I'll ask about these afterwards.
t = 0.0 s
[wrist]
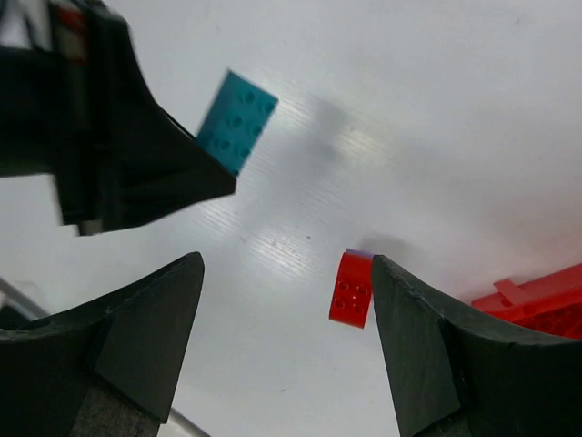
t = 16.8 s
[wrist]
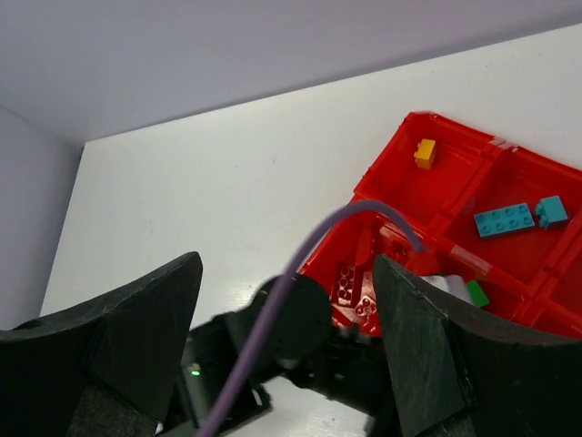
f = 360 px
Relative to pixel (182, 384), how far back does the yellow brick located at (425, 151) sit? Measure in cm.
24.8 cm farther.
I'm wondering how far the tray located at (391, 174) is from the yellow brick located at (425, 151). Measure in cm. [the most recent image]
Somewhere around 5.7 cm.
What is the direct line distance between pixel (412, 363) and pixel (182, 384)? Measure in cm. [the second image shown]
It comes to 22.0 cm.
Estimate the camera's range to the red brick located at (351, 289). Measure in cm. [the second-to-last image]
It's 29.1 cm away.
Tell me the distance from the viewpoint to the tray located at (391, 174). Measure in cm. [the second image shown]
It's about 51.7 cm away.
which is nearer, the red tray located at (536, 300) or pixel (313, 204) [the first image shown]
The red tray located at (536, 300), it seems.
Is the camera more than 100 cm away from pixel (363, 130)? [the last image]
No.
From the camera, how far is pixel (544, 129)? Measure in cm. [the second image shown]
Estimated at 48.5 cm.
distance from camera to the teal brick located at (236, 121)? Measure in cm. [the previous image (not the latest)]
Somewhere near 20.8 cm.
